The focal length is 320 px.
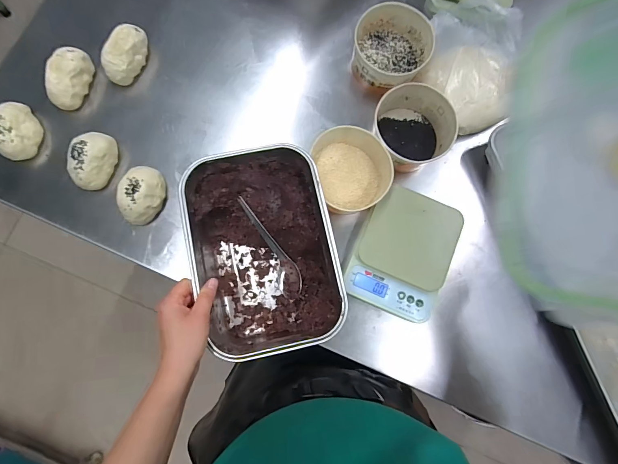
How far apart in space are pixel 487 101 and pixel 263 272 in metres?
0.454

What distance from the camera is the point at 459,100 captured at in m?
0.550

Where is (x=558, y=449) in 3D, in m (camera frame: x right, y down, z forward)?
(0.355, 0.310, 0.473)

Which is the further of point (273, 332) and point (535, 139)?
point (535, 139)

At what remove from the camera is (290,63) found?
2.026 ft

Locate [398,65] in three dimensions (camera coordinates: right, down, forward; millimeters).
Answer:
(160, -299, 584)

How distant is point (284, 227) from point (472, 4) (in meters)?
0.526

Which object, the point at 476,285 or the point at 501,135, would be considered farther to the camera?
the point at 501,135

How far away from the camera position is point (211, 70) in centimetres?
59.1

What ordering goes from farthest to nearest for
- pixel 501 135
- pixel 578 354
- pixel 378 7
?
pixel 501 135
pixel 378 7
pixel 578 354

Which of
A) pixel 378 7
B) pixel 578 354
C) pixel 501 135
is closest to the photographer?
pixel 578 354

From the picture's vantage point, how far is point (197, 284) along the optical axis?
511 mm

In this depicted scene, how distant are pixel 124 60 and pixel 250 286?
0.435m

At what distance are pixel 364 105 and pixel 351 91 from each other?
0.036 metres

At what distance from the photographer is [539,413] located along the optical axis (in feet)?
1.595

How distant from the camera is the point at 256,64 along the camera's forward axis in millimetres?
609

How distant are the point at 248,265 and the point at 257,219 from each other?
0.076 meters

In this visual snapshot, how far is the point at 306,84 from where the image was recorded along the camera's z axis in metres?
0.617

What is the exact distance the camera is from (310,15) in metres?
0.626

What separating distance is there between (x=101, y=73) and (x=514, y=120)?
917 mm

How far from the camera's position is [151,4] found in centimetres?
58.1

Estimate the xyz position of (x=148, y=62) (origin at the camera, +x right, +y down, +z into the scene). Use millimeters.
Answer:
(-284, -298, 562)

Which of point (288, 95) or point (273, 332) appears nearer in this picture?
point (273, 332)
